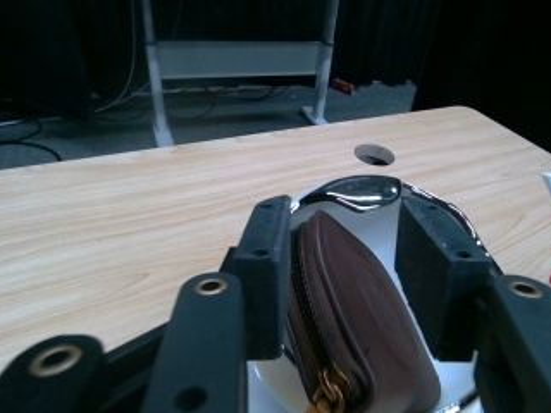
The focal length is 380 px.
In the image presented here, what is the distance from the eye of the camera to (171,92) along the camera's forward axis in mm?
1991

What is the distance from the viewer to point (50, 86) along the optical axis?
1441 mm

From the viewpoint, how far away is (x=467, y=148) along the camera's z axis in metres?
0.48

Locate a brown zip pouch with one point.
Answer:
[357, 317]

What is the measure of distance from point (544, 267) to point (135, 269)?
1.143ft

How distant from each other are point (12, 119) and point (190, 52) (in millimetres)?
839

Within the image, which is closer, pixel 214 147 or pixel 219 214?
pixel 219 214

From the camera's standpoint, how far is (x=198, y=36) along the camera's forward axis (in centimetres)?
166.5

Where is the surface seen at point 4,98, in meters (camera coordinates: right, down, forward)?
(-1.170, -0.468, 1.723)

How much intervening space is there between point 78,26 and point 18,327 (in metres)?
1.33

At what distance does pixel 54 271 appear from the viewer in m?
0.28

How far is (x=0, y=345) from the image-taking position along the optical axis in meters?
0.24

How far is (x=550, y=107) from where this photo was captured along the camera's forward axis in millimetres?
1006

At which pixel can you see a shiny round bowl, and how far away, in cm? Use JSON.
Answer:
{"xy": [357, 191], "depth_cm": 18.3}

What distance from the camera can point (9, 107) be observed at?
175.9 centimetres

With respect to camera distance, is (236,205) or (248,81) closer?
(236,205)

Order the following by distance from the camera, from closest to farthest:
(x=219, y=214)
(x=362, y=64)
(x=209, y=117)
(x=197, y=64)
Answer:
(x=219, y=214), (x=197, y=64), (x=209, y=117), (x=362, y=64)

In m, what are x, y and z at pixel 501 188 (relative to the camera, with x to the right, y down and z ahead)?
(0.262, -0.021, 0.410)

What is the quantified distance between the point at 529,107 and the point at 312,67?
1011mm
